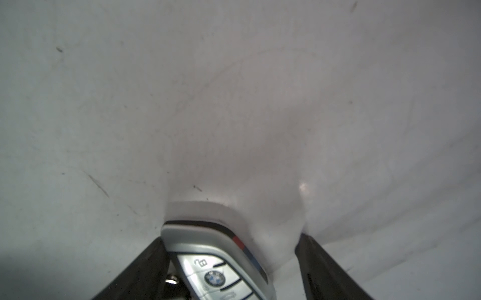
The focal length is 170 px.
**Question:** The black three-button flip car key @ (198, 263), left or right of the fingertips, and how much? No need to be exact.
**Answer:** My estimate is 2 centimeters to the left.

